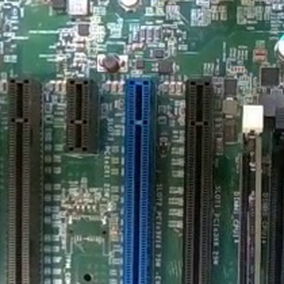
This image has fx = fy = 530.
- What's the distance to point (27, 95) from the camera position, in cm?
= 19.0
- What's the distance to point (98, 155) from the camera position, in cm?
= 19.4
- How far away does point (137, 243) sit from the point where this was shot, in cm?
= 18.2
